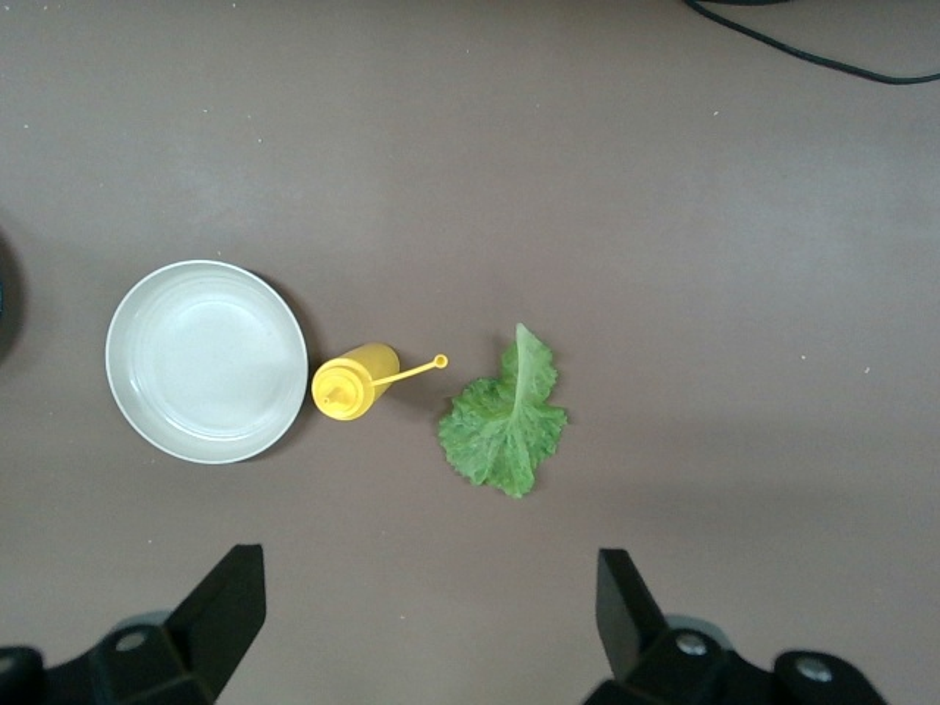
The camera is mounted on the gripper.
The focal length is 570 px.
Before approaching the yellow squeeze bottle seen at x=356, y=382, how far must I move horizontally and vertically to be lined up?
7 cm left, then 1 cm up

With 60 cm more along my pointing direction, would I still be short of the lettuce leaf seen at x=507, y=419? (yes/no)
No

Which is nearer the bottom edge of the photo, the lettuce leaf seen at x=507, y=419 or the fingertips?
The fingertips

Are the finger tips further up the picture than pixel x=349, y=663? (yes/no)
Yes

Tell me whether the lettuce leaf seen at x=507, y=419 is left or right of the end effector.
Right

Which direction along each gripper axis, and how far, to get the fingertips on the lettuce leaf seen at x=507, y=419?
5 cm right, then 5 cm down, then 37 cm forward

